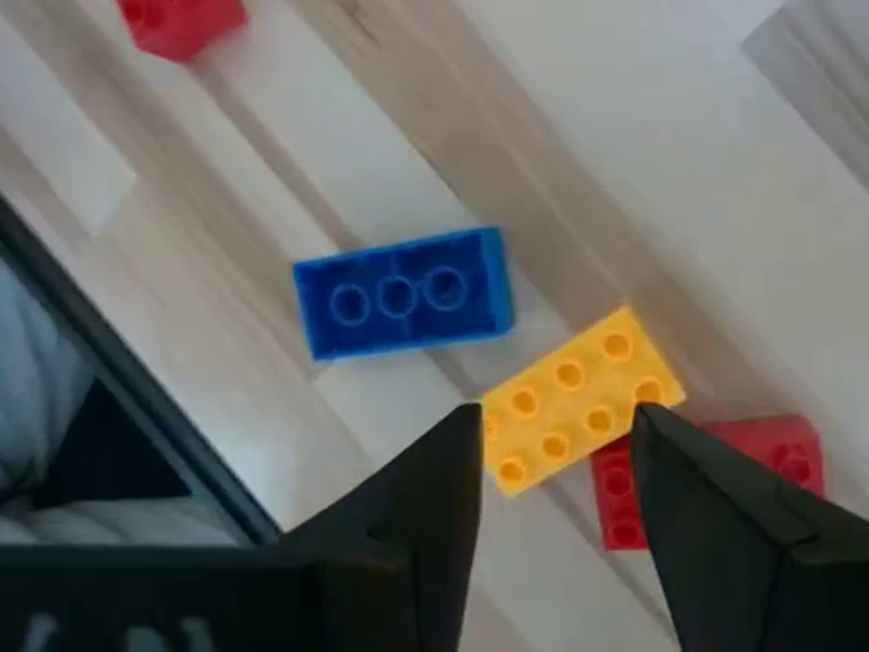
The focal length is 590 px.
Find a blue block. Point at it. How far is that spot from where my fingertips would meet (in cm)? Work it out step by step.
Where the fingertips would meet: pixel (558, 428), depth ≈ 10.9 cm
Blue block: pixel (413, 296), depth ≈ 18.0 cm
Forward = object depth − fingertip depth = 18.0 − 10.9 = 7.1 cm
Right of the fingertips ≈ -3.8 cm
Down from the fingertips ≈ -2.9 cm
Distance = √(forward² + right² + down²) = √(7.1² + (-3.8)² + (-2.9)²) = 8.6 cm
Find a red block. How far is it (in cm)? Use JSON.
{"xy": [167, 33], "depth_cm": 18.6}
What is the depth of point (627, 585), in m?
0.205
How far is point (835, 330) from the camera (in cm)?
17.2
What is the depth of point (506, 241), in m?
0.189
